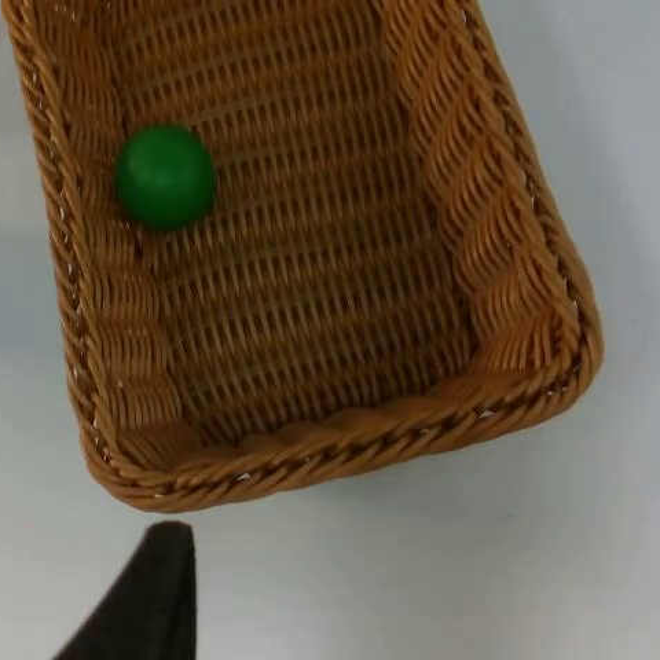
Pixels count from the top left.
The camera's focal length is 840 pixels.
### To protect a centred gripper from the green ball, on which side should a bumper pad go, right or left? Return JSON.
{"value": "left"}

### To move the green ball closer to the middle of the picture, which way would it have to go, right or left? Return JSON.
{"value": "right"}

